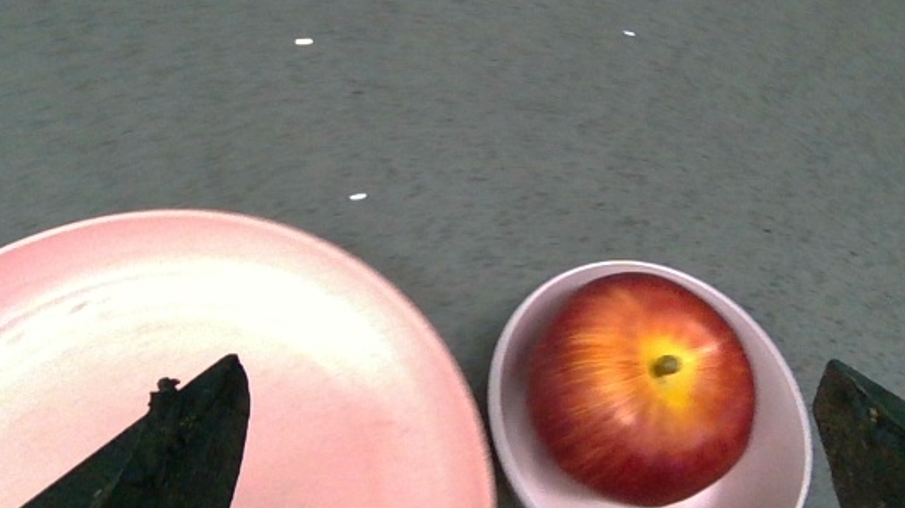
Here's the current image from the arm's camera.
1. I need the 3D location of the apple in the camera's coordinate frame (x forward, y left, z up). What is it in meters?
(0.213, -0.056, -0.045)
